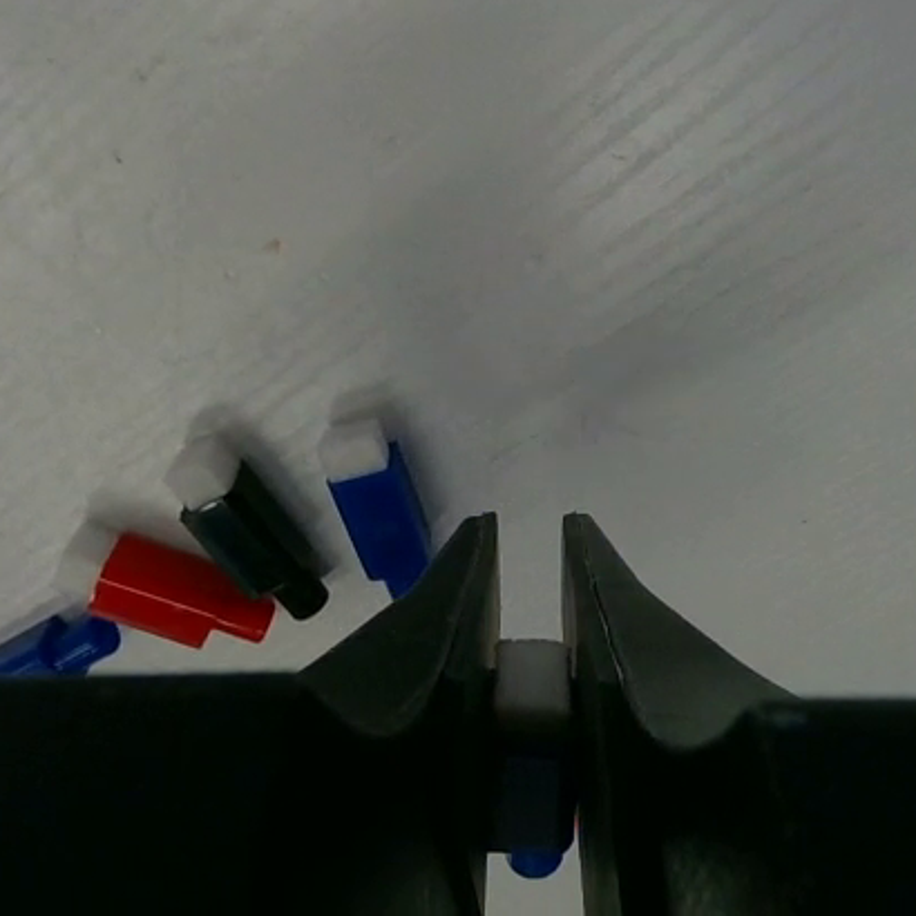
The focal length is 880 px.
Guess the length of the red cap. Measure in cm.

Approx. 4.1 cm.

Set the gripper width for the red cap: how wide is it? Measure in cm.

Approx. 1.6 cm.

